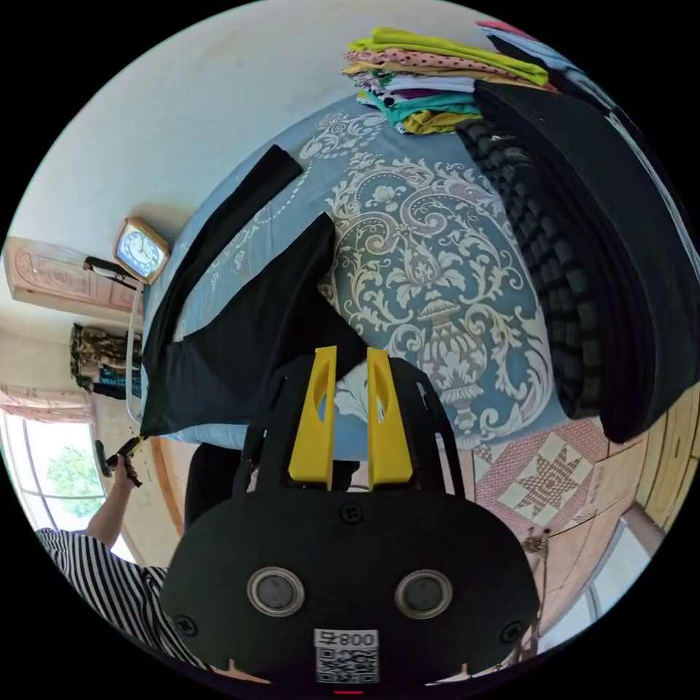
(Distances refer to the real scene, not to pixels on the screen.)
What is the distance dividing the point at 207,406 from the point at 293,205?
0.42m

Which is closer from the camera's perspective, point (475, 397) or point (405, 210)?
point (475, 397)

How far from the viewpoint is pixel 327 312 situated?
244 mm

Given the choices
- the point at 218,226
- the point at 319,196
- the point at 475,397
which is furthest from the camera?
the point at 218,226

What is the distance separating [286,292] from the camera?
0.28 meters

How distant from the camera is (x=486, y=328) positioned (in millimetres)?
166

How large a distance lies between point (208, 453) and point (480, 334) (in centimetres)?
53.3

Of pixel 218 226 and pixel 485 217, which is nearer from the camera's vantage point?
pixel 485 217

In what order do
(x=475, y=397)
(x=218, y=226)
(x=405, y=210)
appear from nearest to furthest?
(x=475, y=397) < (x=405, y=210) < (x=218, y=226)

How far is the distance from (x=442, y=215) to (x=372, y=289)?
0.13 meters

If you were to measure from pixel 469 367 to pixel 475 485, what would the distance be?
67.9 cm

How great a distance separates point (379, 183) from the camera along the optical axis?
0.764ft

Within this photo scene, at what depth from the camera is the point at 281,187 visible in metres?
0.34

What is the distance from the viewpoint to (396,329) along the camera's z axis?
205mm

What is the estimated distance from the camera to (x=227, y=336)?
0.33m

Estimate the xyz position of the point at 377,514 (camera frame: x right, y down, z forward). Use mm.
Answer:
(7, 42, 44)

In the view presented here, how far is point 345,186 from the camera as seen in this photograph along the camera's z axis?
0.26 meters

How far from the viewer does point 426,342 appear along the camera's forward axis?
190 millimetres

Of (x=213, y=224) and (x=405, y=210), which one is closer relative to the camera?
(x=405, y=210)

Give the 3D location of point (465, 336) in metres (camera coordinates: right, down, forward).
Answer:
(0.109, -0.018, 0.174)

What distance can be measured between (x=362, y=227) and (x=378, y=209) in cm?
3.5

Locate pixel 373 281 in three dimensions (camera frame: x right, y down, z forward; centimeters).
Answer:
(2.8, -8.4, 22.3)

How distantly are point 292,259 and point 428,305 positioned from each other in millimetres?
209
